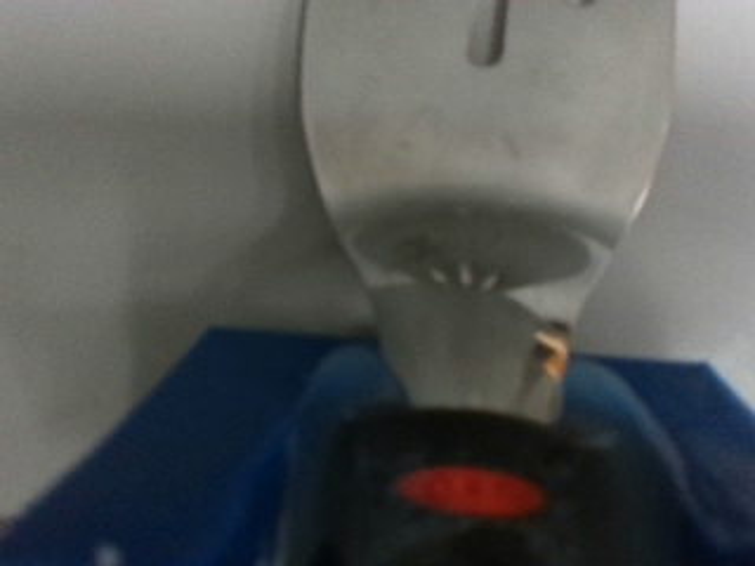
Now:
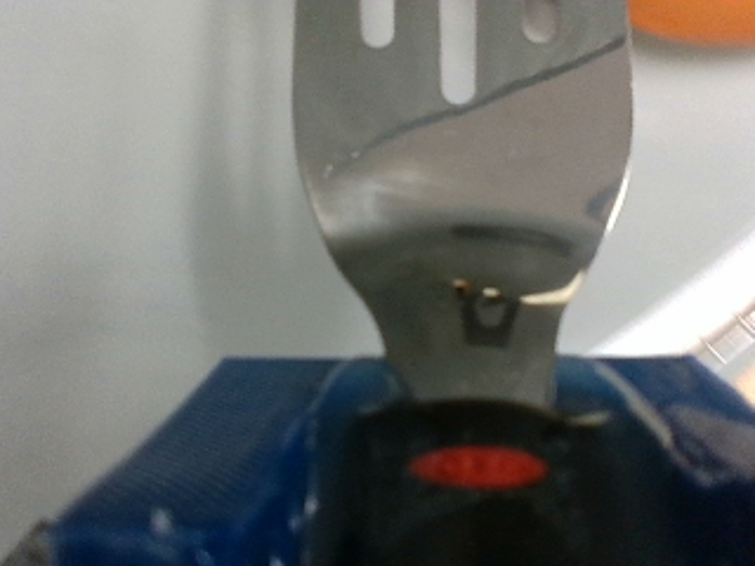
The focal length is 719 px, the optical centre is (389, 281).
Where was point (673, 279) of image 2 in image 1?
out of view
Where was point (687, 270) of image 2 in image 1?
out of view
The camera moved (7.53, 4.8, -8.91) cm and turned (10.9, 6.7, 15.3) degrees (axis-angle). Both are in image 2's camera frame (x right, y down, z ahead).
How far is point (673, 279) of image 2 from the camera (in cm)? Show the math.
Same point in image 1: out of view, so can't triangulate
Depth by eye ≈ 31.6 cm
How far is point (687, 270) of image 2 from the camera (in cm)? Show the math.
Same point in image 1: out of view, so can't triangulate
Depth by eye ≈ 31.1 cm
